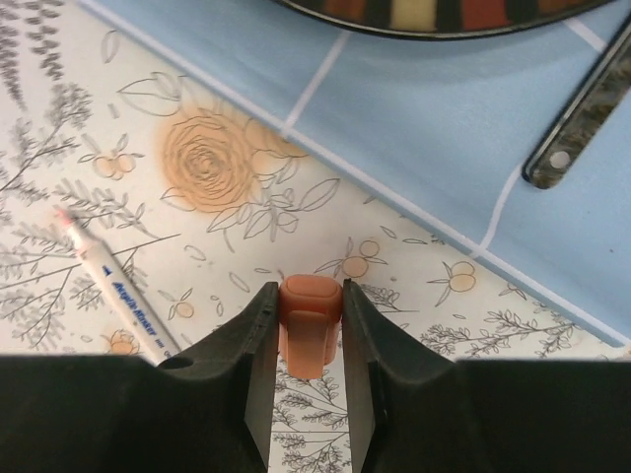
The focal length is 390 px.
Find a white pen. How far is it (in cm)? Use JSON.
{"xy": [104, 268], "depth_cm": 18.0}
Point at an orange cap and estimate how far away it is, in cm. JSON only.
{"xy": [310, 298], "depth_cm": 13.0}
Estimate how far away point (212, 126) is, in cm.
15.7
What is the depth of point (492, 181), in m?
0.146
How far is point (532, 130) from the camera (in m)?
0.140
